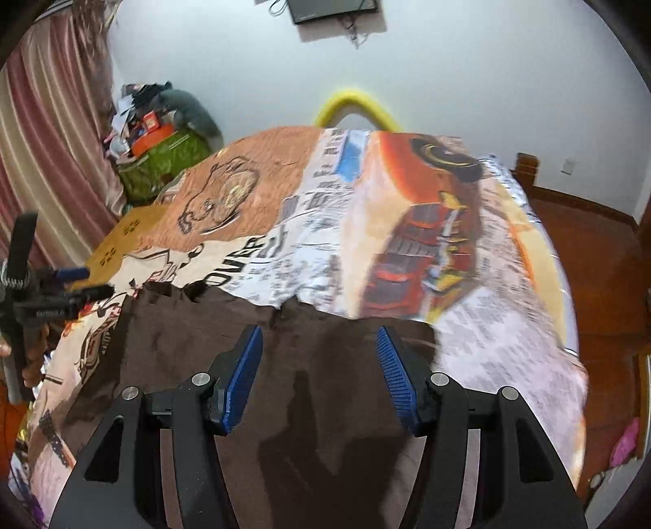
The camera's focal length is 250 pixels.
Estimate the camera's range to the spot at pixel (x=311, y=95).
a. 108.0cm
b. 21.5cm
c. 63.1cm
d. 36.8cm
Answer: a
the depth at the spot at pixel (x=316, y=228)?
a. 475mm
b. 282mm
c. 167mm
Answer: b
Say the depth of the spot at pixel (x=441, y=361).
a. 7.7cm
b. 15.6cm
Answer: b
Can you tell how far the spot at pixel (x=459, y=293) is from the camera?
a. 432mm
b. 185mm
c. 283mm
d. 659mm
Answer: b
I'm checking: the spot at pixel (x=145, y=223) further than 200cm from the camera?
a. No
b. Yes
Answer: a
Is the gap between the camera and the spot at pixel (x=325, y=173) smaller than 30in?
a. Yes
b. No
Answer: a
